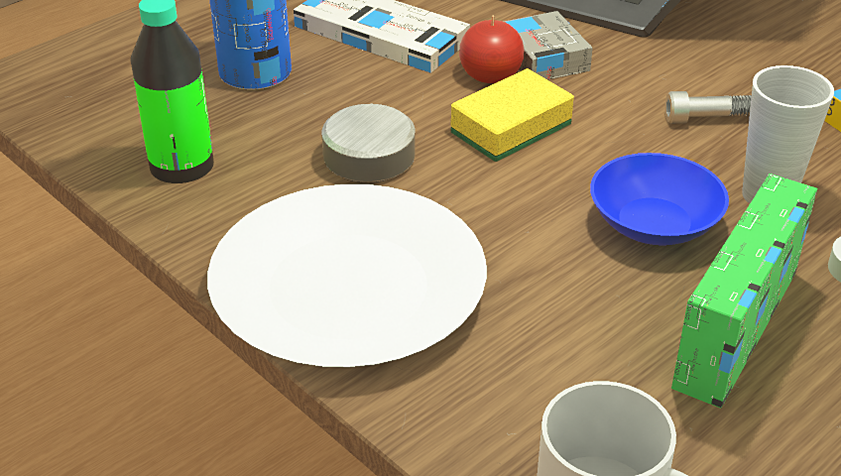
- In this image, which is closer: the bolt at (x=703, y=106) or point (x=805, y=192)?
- Point (x=805, y=192).
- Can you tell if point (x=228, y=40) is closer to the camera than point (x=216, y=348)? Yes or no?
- Yes.
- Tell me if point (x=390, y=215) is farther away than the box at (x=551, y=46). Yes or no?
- No.
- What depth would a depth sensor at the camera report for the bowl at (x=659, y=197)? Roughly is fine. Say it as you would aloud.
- One hundred seven centimetres.
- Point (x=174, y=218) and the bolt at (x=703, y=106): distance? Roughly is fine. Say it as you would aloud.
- Fifty-one centimetres.
